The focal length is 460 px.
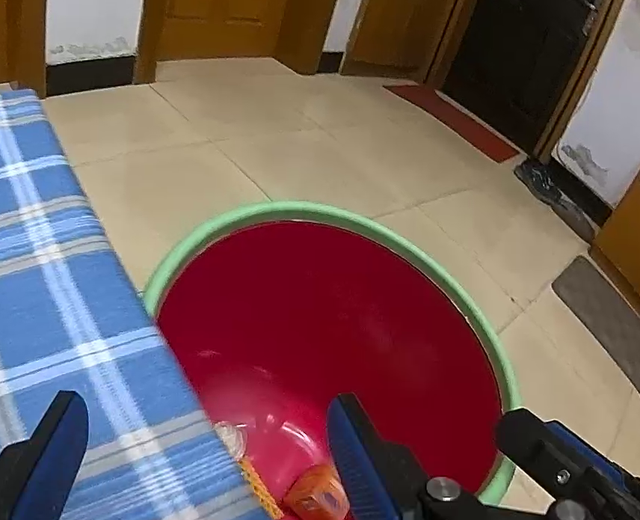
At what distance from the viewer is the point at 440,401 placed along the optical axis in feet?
1.103

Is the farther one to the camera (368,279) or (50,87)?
(50,87)

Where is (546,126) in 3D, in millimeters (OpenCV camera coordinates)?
(1309, -740, 2301)

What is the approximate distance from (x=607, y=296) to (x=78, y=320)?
1.939 metres

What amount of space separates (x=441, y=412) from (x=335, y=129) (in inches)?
62.17

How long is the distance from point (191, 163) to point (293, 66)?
1.160 m

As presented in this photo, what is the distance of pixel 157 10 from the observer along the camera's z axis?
56.20 inches

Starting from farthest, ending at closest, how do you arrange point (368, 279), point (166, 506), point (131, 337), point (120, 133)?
point (120, 133) > point (368, 279) > point (131, 337) > point (166, 506)

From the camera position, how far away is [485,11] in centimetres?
238.8

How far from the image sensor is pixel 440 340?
34.3 cm

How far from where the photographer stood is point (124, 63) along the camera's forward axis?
1484 mm

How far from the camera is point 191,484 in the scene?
0.512 feet

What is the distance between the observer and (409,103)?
2.351m

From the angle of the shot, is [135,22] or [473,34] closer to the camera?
[135,22]

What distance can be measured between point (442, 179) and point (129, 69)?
1.271 metres

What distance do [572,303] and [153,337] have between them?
160.6cm

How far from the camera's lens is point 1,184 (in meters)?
0.229

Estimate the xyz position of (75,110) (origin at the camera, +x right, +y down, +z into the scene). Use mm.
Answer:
(-796, -521, 1330)

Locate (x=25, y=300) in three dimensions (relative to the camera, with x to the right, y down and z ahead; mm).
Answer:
(-137, 18, 183)

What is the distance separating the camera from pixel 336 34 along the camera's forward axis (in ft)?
6.963

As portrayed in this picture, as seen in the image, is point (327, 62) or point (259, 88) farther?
point (327, 62)

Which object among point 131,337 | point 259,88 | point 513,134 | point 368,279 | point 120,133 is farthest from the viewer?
point 513,134

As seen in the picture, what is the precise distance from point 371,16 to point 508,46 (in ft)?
2.827
